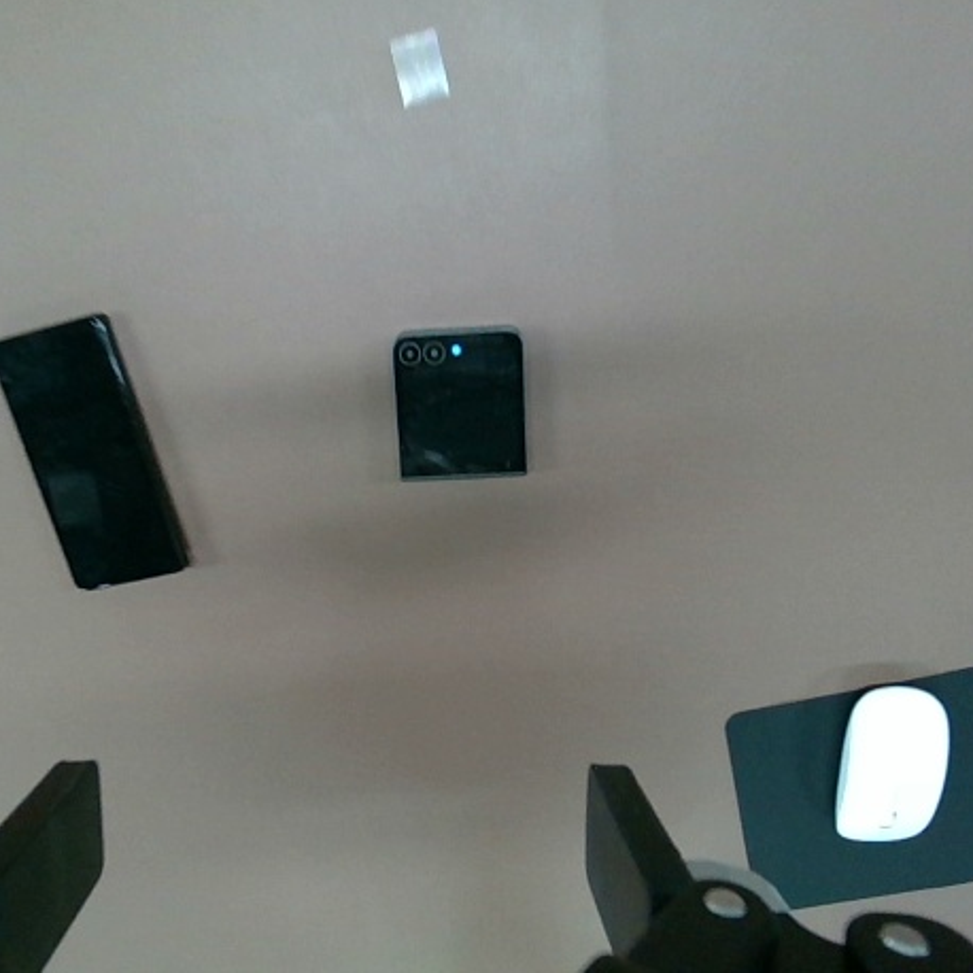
**Question:** Would the white mouse be left of centre in a horizontally flipped copy of this image?
**Answer:** yes

**Question:** If the white mouse were slid sideways to the nearer side edge of the photo, which edge would it reach, left or right?
**Answer:** right

